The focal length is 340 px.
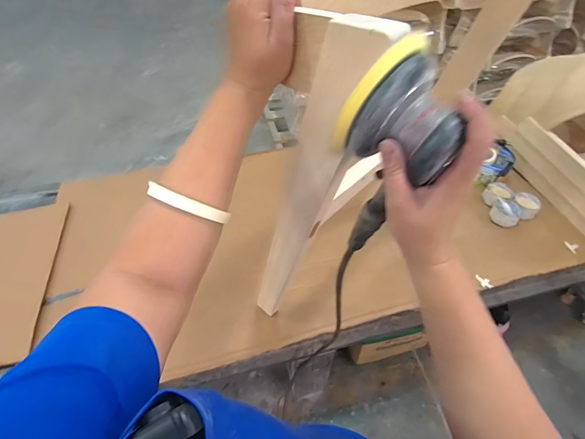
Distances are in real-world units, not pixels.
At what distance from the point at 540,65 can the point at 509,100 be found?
0.142 metres

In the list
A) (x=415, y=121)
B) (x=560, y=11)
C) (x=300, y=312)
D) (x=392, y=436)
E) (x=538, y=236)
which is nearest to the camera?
(x=415, y=121)

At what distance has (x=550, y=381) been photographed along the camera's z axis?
131.9 cm

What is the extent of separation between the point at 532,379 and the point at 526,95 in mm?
1139

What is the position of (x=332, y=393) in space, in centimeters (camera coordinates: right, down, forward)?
(16.7, 71.7, 140.3)

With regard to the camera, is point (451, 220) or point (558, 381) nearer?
point (451, 220)

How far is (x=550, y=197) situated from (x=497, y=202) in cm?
25.5

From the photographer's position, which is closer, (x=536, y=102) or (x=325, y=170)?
(x=325, y=170)

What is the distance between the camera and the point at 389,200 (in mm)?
286

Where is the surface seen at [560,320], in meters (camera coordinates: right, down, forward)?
(1.258, 0.473, 1.550)

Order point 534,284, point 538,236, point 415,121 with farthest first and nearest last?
1. point 534,284
2. point 538,236
3. point 415,121

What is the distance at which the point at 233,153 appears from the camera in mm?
354

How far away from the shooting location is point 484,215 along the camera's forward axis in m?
1.067

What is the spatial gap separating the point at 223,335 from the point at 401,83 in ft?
2.335

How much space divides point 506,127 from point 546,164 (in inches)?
7.34

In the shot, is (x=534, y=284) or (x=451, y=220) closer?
(x=451, y=220)

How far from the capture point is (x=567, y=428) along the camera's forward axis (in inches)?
49.95

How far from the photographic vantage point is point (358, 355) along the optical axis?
4.441 ft

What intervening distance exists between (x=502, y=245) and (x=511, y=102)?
0.616 metres

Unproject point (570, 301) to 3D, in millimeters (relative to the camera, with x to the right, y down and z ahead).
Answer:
(1328, 390, 1579)

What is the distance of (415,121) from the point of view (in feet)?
0.859

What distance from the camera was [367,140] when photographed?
0.915ft

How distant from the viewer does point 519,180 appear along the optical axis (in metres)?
1.233
